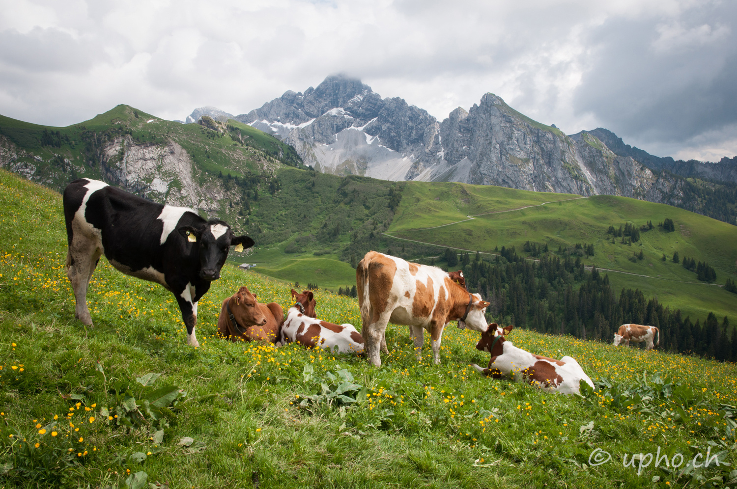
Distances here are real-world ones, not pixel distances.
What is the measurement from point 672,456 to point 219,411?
8.21 metres

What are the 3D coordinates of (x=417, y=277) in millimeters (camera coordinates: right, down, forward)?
(1490, 1001, 11047)

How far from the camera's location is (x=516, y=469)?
5984 millimetres

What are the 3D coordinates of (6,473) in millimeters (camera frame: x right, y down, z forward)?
(-3850, 2435, 3891)

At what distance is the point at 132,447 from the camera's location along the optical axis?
460cm

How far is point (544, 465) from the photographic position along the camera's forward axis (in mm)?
6316

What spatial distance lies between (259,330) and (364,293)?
3.20 m

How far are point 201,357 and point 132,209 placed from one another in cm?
381

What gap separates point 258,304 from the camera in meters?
11.7

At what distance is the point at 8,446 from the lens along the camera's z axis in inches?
161

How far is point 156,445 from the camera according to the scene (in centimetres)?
476

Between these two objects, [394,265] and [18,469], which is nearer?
[18,469]

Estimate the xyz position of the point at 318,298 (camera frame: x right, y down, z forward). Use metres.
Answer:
(-2.82, 3.04, 20.67)

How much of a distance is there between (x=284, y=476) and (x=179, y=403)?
195 cm

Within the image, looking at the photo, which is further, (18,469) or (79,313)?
(79,313)

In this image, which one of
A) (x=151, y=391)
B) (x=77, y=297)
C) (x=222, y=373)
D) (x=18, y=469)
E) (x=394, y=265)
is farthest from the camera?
(x=394, y=265)

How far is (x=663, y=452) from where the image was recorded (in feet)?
23.2

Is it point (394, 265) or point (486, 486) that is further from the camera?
point (394, 265)

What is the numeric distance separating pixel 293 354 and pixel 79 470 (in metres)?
5.01

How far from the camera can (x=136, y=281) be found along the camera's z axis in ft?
44.7

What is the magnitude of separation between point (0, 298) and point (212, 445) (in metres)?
6.88

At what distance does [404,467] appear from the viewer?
17.8 ft

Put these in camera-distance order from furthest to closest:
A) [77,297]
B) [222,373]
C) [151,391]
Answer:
[77,297]
[222,373]
[151,391]
